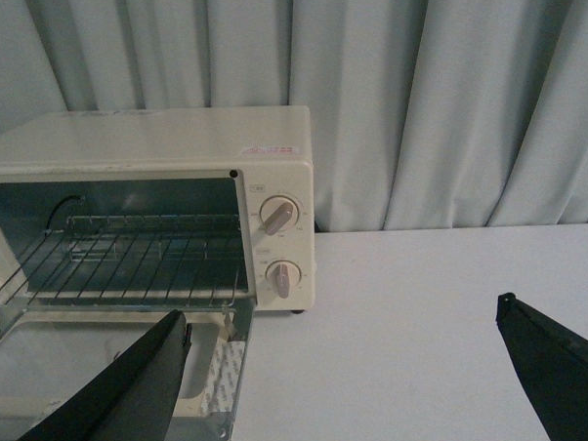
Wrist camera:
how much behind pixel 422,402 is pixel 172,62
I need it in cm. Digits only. 12.5
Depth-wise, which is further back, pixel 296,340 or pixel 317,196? pixel 317,196
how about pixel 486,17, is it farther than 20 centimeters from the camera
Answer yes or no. Yes.
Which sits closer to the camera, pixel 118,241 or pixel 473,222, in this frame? pixel 118,241
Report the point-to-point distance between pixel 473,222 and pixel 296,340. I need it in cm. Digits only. 36.0
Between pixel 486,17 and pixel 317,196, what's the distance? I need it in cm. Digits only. 30.3
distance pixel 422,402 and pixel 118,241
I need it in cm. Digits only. 41.2
